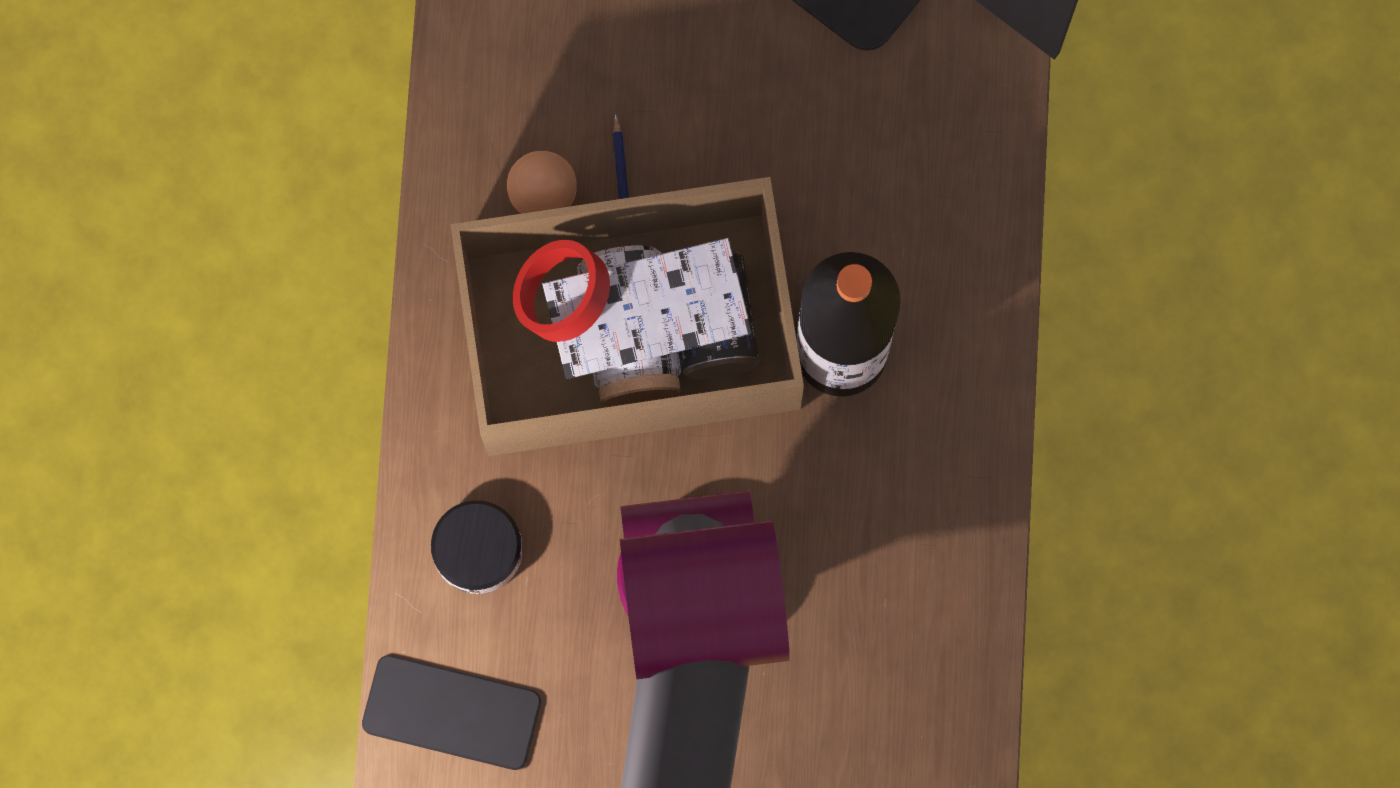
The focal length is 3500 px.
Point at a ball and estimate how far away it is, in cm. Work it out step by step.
Position in the image: (541, 182)
Opposite edges: (507, 185), (574, 175)
Size in pixels = sqrt((574 - 507)**2 + (185 - 175)**2) = 68 px
Physical size ~ 6.3 cm
Depth = focal length * physical size / size in pixels = 3500 * 6.3 / 68 = 324.3 cm
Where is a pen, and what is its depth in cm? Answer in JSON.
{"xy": [620, 161], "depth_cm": 336.8}
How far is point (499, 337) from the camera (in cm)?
334.3
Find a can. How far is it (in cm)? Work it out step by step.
Position in the image: (476, 547)
Opposite edges: (444, 514), (509, 579)
Size in pixels = sqrt((509 - 444)**2 + (579 - 514)**2) = 92 px
Physical size ~ 8.7 cm
Depth = focal length * physical size / size in pixels = 3500 * 8.7 / 92 = 331.0 cm
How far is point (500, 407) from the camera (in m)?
3.331
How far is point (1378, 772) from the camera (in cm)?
415.5
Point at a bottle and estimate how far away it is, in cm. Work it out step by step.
Position in the image: (846, 323)
Opposite edges: (799, 318), (893, 330)
Size in pixels = sqrt((893 - 799)**2 + (330 - 318)**2) = 95 px
Physical size ~ 8.4 cm
Depth = focal length * physical size / size in pixels = 3500 * 8.4 / 95 = 309.5 cm
